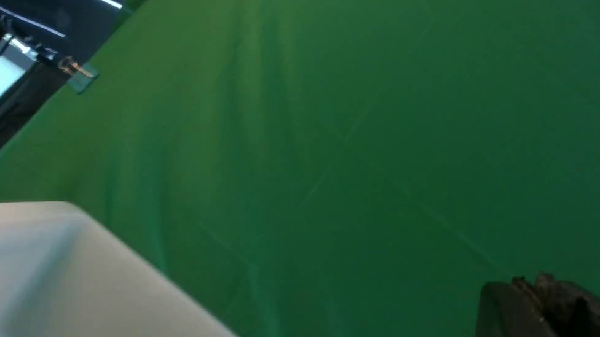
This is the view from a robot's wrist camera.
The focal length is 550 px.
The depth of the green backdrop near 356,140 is 54.8 centimeters.
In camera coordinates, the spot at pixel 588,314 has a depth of 9.7 centimeters.
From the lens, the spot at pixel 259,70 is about 55.6 centimeters away.
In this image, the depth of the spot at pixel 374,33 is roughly 55.6 centimeters.
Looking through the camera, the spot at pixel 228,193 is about 54.6 centimeters away.
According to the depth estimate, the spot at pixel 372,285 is 53.6 centimeters from the camera.
